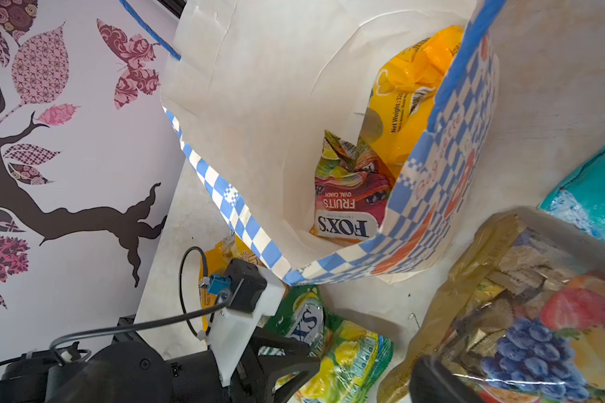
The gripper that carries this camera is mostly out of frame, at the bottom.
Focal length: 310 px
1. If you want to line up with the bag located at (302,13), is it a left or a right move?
Right
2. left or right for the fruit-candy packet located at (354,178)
Right
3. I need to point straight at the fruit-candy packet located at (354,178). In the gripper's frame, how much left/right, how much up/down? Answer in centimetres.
Right: 10.9 cm and down: 5.7 cm
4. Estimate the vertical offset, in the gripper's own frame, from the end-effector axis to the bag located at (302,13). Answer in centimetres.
Up: 11.0 cm
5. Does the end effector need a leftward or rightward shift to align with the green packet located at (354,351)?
Right
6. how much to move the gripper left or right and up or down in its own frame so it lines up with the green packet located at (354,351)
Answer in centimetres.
Right: 9.8 cm and down: 19.9 cm
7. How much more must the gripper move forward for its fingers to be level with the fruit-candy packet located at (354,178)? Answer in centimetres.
28.6 cm
